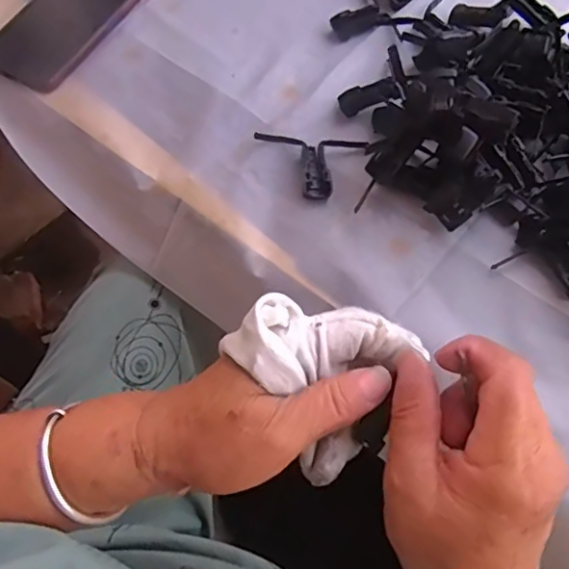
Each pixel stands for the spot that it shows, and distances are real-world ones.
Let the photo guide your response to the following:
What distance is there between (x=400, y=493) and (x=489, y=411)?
51mm

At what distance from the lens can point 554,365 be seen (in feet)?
1.109

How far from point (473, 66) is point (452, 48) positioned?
0.071ft

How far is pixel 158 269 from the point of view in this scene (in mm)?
447

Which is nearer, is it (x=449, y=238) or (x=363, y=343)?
(x=363, y=343)

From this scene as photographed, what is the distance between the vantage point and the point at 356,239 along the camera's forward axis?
394 mm

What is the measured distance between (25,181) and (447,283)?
72.5 centimetres

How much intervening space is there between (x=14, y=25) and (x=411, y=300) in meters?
0.411

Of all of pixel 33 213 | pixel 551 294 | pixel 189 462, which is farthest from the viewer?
pixel 33 213

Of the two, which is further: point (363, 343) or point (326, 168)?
point (326, 168)

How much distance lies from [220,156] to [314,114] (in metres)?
0.080

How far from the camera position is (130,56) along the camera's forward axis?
1.579 ft

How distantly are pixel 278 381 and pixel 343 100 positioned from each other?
0.272m

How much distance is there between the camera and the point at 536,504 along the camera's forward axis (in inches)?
8.09

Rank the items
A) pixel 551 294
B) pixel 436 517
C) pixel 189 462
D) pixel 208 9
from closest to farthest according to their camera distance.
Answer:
pixel 436 517, pixel 189 462, pixel 551 294, pixel 208 9

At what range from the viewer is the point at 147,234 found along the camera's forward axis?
0.444 m

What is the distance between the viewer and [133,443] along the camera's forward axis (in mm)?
256

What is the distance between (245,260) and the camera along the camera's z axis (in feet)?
1.316

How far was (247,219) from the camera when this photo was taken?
40.4 cm

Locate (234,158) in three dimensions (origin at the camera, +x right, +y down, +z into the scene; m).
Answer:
(-0.036, -0.093, 0.419)

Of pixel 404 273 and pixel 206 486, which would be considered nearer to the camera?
pixel 206 486

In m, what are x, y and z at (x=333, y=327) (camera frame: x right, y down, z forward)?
(0.023, 0.019, 0.253)

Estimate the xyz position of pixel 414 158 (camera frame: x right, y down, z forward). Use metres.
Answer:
(0.092, -0.089, 0.388)
